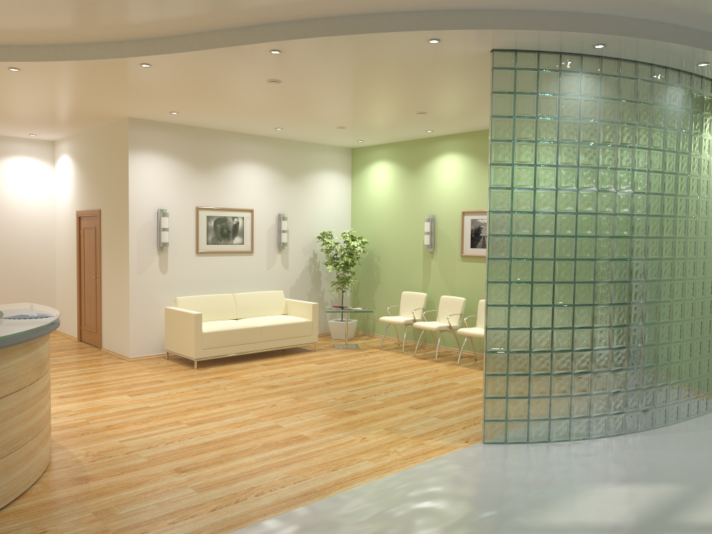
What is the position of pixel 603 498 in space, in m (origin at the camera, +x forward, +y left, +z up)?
(4.25, -1.71, -1.59)

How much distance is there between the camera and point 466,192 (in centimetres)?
929

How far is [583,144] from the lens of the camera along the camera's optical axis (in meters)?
5.30

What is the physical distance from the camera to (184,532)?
12.1 ft

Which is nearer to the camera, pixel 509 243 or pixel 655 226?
pixel 509 243

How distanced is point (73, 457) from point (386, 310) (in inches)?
252

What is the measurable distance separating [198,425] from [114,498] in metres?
1.59

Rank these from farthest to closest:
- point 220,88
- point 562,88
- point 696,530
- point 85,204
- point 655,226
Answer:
point 85,204, point 220,88, point 655,226, point 562,88, point 696,530

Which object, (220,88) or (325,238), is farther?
(325,238)

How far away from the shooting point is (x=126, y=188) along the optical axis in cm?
850

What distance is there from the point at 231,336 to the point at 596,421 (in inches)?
191

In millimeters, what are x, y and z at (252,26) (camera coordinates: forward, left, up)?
(5079, 856, 1985)

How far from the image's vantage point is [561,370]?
5372mm

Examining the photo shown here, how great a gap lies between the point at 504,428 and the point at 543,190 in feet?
6.81

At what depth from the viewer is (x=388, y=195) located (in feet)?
34.5

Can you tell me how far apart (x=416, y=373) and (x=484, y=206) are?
8.96ft

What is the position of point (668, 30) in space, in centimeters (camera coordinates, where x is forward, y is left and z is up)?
(489, -248, 187)

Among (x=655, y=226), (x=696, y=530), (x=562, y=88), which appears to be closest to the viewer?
(x=696, y=530)

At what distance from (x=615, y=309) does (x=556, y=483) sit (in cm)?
179

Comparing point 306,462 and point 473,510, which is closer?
point 473,510

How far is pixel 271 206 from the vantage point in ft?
32.9

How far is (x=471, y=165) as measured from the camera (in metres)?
9.22

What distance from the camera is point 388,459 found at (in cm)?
492
